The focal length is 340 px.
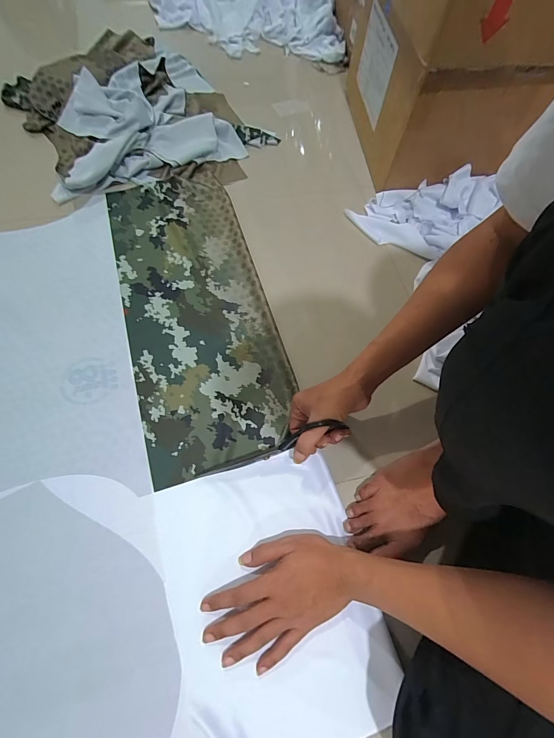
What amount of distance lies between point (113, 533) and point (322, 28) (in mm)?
1284

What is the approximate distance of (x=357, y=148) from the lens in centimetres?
80.0

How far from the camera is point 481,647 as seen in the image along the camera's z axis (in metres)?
0.261

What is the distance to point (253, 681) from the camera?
386 mm

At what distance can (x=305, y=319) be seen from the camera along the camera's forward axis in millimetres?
608

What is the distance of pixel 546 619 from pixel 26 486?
0.573m

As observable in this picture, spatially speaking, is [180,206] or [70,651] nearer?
[70,651]

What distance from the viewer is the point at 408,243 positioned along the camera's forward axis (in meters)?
0.673

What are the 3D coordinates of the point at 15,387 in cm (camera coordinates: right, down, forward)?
(-39.1, 2.9, 51.4)

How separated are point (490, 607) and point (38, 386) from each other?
2.008ft

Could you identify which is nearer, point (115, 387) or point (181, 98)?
point (115, 387)

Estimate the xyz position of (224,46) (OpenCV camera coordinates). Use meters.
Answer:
(-0.135, -0.841, 0.899)

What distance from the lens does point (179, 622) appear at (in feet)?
1.337

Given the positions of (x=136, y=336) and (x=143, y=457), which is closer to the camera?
(x=143, y=457)

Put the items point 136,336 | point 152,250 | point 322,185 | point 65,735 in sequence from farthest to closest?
point 322,185, point 152,250, point 136,336, point 65,735

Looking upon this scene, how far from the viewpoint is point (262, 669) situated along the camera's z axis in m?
0.385

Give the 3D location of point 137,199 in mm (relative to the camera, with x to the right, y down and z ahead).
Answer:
(-281, -339, 693)

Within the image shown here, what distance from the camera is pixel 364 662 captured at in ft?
1.317

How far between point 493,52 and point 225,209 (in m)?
0.481

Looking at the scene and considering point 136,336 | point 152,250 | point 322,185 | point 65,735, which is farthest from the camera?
point 322,185

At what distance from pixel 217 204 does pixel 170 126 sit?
0.212 meters

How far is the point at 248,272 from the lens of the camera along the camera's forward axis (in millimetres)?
628

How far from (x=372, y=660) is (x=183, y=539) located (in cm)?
27.8
